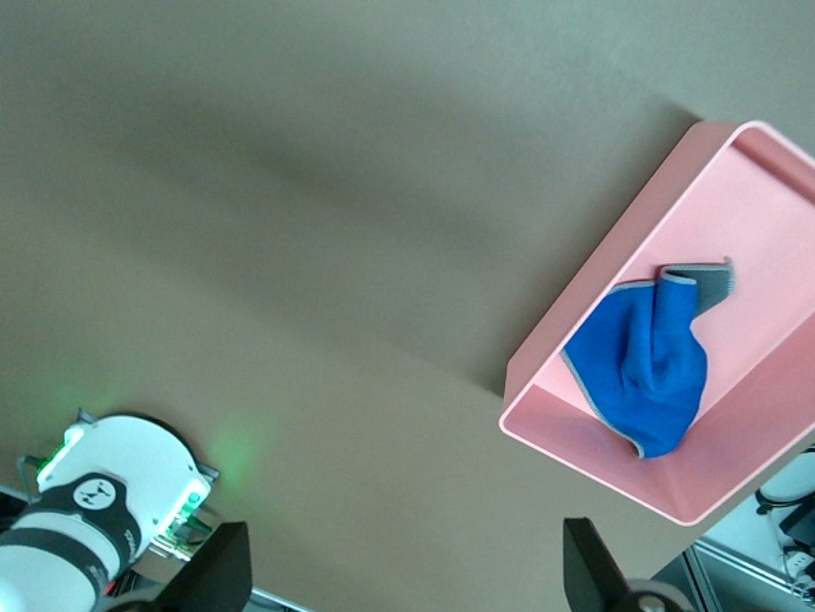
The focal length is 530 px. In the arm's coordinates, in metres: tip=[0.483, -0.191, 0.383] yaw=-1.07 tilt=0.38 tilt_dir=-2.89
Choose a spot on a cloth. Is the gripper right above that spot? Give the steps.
Cloth: pixel (649, 374)
Where the gripper would land: (466, 207)
Gap right in the image: about 0.185 m
Gap up in the image: about -0.151 m
Image right, in the arm's axes = (cos(yaw), sin(yaw)) = (cos(-1.07), sin(-1.07)) = (0.480, -0.877)
Image up, in the arm's axes = (-sin(yaw), cos(yaw)) = (0.877, 0.480)
Move = gap right * image right + gap up * image up = 0.185 * (0.480, -0.877) + (-0.151) * (0.877, 0.480) = (-0.044, -0.235) m
Target = tip + move = (0.483, -0.191) + (-0.044, -0.235) = (0.439, -0.426) m
Length of the move = sqrt((-0.044)^2 + (-0.235)^2) = 0.239 m
Lined up (within 0.02 m)? 0.239 >= 0.02, so no
